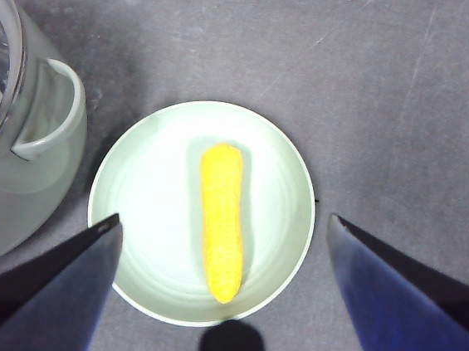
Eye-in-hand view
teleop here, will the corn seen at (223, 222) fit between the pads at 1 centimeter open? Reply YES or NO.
NO
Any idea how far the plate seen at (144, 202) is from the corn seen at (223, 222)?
8.8 centimeters
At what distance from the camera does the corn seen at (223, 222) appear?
31.6 centimeters
